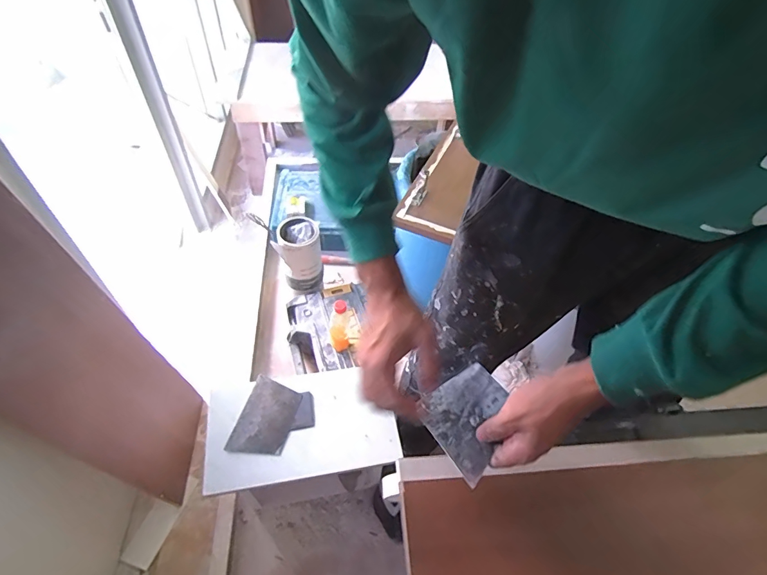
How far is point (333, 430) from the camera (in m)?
0.771
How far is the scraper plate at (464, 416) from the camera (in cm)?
46.6
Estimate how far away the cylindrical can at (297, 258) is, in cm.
125.2
